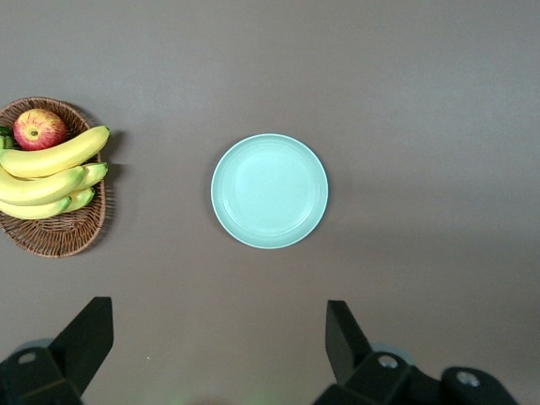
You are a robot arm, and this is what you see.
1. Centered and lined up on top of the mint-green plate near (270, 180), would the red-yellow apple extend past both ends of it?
No
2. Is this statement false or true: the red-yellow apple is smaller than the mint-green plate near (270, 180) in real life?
True
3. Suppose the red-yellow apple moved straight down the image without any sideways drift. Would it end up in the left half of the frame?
Yes
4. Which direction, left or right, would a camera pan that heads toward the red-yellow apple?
Left
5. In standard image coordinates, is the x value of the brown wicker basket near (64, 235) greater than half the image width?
No
